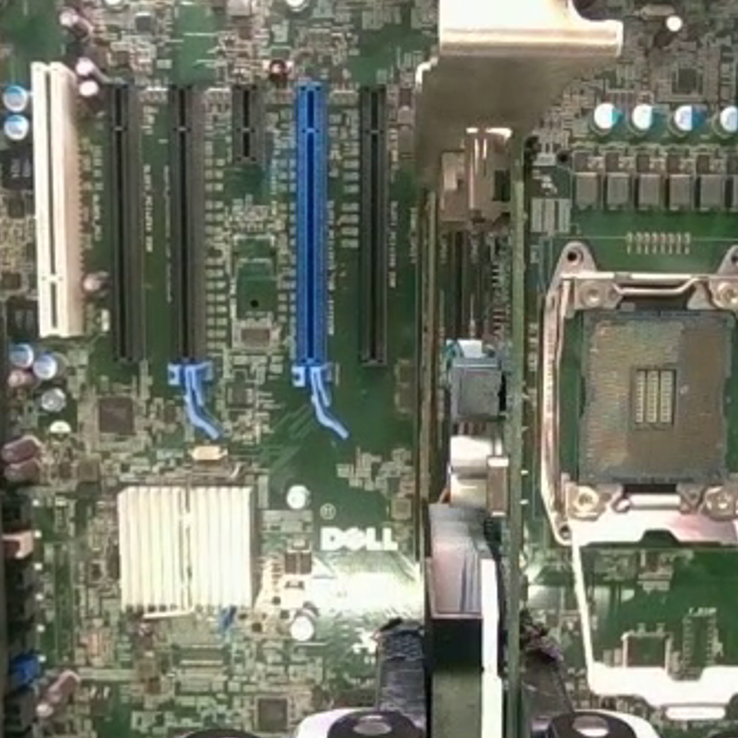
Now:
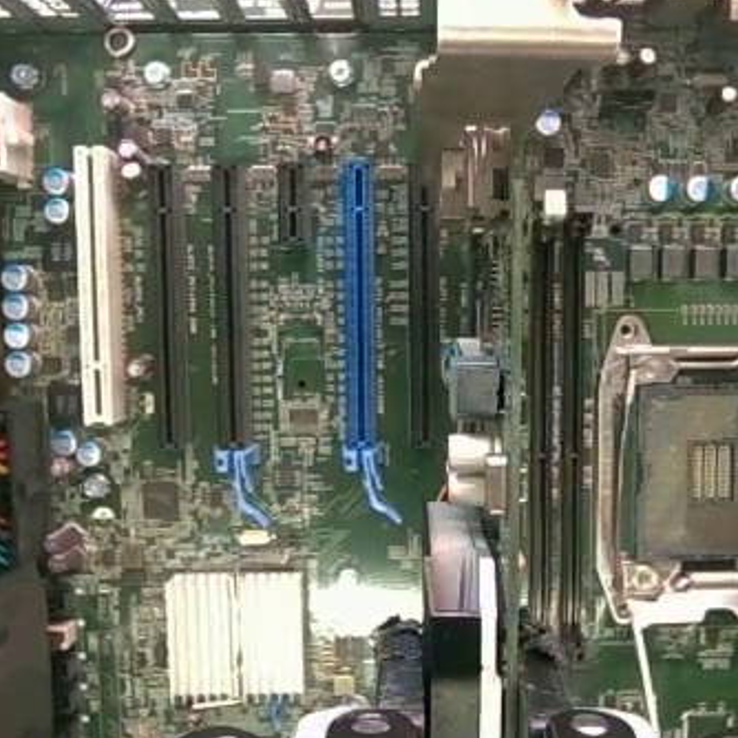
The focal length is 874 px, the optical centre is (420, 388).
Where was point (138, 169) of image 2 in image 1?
[95, 87]
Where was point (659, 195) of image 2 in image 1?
[605, 123]
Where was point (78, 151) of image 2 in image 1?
[36, 68]
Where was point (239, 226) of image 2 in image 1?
[195, 147]
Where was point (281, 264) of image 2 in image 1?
[235, 185]
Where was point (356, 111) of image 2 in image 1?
[310, 36]
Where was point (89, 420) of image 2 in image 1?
[45, 333]
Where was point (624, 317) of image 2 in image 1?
[570, 243]
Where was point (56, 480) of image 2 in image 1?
[14, 393]
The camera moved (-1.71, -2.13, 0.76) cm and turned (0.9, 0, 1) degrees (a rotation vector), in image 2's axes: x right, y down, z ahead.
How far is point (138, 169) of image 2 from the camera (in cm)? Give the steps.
In image 1: (95, 87)
Lens distortion: small
With the camera's turn undone = (95, 87) rotated by (-0.9, 0, -1) degrees = (92, 108)
Disparity in y = 108 - 169 = -61 px
Pixels from centre = 108 - 388 = -280 px
Depth = (focal length * move down - pixels from centre * move ahead) / disparity = (874 * (-2.13) - (-280) * 0.76) / (-61) = (-1861.62 - (-212.8)) / (-61) = -1648.82 / (-61) = 27.0 cm
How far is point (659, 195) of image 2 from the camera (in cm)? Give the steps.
In image 1: (605, 123)
Lens distortion: small
With the camera's turn undone = (605, 123) rotated by (-0.9, 0, -1) degrees = (600, 135)
Disparity in y = 135 - 195 = -60 px
Pixels from centre = 135 - 388 = -253 px
Depth = (focal length * move down - pixels from centre * move ahead) / disparity = (874 * (-2.13) - (-253) * 0.76) / (-60) = (-1861.62 - (-192.28)) / (-60) = -1669.34 / (-60) = 27.8 cm
